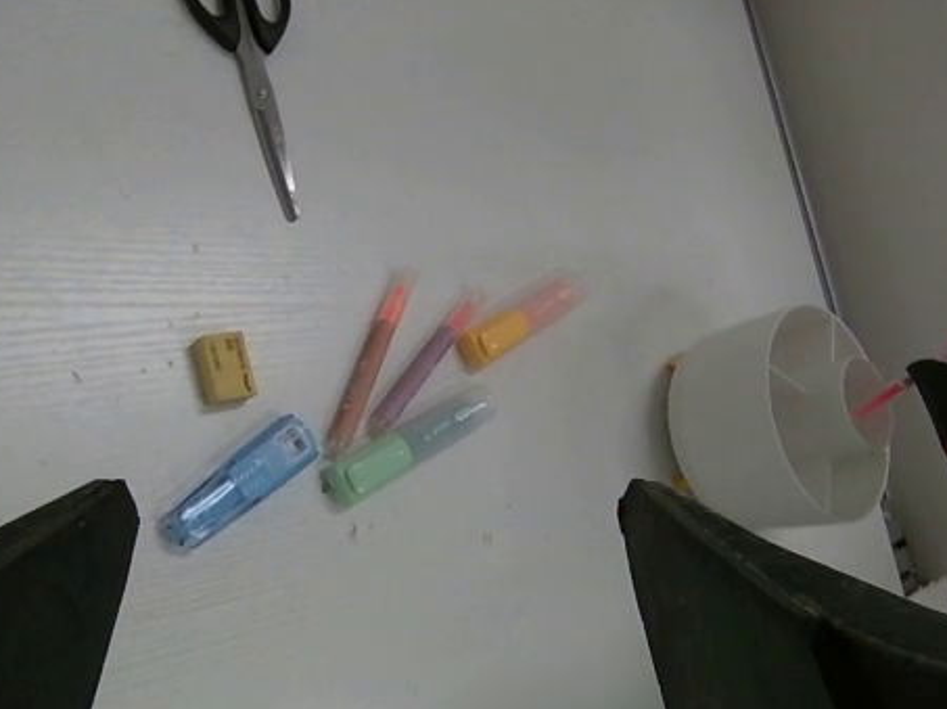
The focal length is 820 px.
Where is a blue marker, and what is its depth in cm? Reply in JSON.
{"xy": [285, 446], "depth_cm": 39.3}
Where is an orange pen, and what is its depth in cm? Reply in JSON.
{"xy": [350, 415], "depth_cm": 42.6}
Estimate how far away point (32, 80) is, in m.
0.371
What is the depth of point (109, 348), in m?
0.367
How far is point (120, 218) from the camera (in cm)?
38.2
